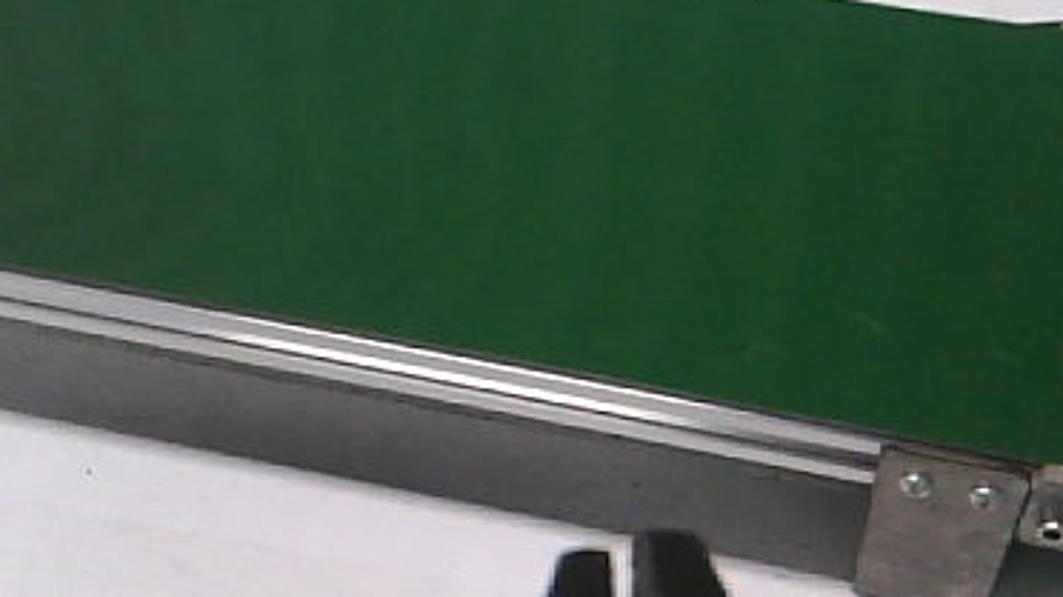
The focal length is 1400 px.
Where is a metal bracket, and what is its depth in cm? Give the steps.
Position in the image: (941, 512)
Edge pixels: (869, 515), (1009, 544)
Size in the image = sqrt((1009 - 869)**2 + (544 - 515)**2) = 143 px
Physical size ~ 3.3 cm
Depth = focal length * physical size / size in the image = 1400 * 3.3 / 143 = 32.3 cm
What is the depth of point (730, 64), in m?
0.391
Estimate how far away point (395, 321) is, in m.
0.337
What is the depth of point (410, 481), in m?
0.382
